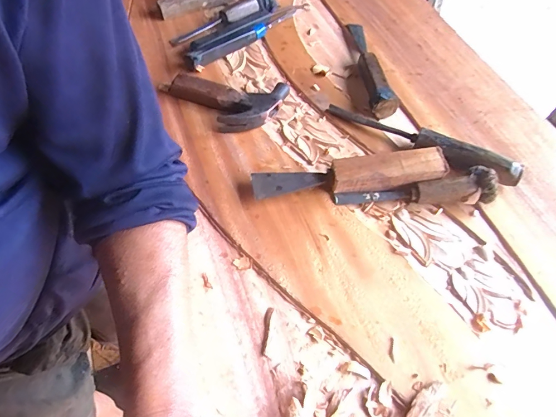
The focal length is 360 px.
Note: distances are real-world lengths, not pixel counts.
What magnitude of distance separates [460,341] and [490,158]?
8.56 inches

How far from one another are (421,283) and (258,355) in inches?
7.19

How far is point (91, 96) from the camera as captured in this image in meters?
0.234

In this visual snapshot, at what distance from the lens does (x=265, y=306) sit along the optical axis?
1.175 ft

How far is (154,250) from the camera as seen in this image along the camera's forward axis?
0.300 meters

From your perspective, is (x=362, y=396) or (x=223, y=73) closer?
(x=362, y=396)

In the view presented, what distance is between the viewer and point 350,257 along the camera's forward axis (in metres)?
0.388

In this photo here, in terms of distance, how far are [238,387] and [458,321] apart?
22.1cm

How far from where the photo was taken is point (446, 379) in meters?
0.327

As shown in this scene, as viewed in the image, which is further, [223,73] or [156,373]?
[223,73]

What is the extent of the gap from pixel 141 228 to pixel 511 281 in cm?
37.5

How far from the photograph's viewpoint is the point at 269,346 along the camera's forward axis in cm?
33.8

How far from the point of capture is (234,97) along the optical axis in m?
0.477

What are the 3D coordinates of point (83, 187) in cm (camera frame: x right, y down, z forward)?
(-14.9, -1.6, 27.8)

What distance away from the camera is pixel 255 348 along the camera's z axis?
337 mm

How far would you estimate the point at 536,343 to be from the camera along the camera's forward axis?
351mm

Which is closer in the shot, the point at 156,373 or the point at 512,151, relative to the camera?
the point at 156,373

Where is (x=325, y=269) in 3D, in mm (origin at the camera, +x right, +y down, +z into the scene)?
(50, 64, 380)

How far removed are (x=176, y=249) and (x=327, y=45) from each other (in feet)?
1.443

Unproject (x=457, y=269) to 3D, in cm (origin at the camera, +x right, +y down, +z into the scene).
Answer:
(19.3, 6.6, 39.1)

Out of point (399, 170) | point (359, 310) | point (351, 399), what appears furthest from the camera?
point (399, 170)

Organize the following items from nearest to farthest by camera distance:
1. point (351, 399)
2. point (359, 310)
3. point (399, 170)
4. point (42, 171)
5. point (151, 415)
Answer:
point (151, 415)
point (42, 171)
point (351, 399)
point (359, 310)
point (399, 170)

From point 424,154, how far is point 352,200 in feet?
0.319
